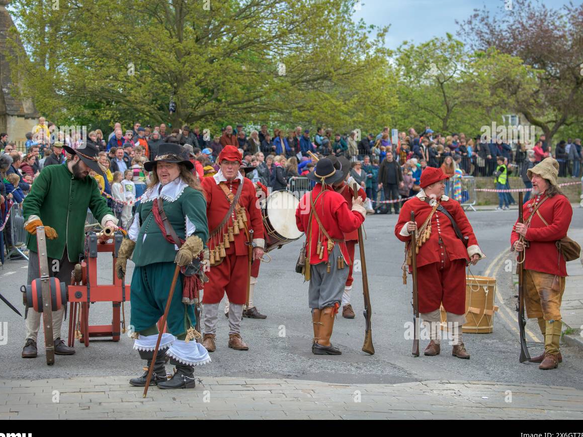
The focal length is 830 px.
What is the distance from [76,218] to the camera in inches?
335

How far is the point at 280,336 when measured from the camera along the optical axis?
985 cm

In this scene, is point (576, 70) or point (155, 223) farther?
point (576, 70)

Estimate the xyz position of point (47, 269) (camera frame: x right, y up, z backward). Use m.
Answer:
(-2.34, -0.49, -7.93)

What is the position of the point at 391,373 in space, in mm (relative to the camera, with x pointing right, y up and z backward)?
(996, -1542, -8251)

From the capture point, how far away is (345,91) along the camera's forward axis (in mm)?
32372

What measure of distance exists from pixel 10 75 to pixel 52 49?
4864 millimetres

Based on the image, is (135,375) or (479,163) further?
(479,163)

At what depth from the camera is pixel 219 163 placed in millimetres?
9442

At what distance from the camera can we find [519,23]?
47.2 m

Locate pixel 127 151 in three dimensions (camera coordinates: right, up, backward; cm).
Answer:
(-437, 180, -2206)

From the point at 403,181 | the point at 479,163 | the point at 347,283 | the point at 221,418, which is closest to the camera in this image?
the point at 221,418

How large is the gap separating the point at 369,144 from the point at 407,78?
18.7m

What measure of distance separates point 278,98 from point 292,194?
67.8 ft

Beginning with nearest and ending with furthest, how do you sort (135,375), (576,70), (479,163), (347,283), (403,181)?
(135,375) < (347,283) < (403,181) < (479,163) < (576,70)

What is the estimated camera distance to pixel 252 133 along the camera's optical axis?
2601 cm

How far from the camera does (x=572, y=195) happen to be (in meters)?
33.2

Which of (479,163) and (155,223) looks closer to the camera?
(155,223)

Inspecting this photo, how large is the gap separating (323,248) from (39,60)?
77.9ft

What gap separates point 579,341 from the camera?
9.71m

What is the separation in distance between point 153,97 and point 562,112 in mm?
23747

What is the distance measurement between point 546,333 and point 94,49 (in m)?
23.4

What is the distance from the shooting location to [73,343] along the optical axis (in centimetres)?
887
